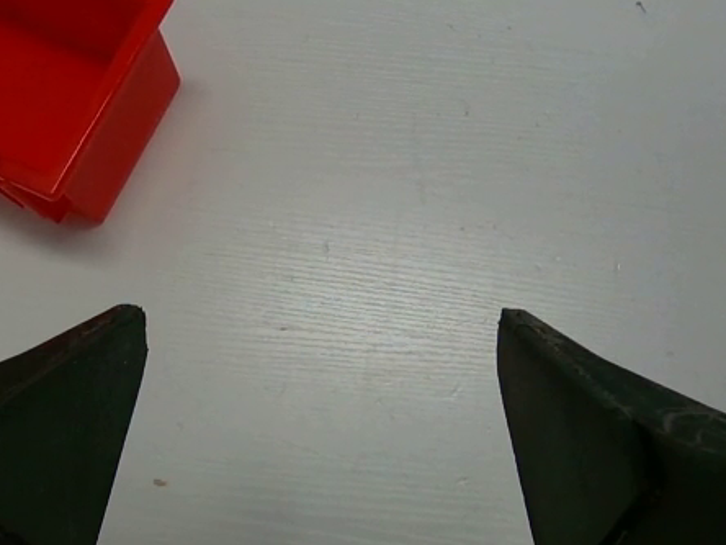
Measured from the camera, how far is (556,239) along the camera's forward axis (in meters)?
0.373

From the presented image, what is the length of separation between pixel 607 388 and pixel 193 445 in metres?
0.281

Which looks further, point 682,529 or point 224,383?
point 224,383

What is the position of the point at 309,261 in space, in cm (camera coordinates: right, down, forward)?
(-3.0, -0.7, 36.3)

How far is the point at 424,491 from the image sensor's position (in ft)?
1.106

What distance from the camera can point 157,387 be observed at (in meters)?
0.343

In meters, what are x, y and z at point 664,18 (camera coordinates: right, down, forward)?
(0.194, -0.163, 0.411)

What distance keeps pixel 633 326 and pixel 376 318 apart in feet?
0.471

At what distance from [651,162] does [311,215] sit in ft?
0.677

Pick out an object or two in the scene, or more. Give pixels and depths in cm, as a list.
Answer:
- red bin [12,82]: 37.8 cm

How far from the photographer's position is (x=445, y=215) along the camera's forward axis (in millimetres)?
373

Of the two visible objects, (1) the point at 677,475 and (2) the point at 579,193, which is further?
(2) the point at 579,193

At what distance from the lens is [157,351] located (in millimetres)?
347

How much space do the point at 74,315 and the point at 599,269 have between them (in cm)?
29.6

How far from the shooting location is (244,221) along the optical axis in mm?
367

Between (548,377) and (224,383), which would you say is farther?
(224,383)

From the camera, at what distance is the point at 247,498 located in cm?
33.2

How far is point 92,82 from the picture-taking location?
0.378 meters
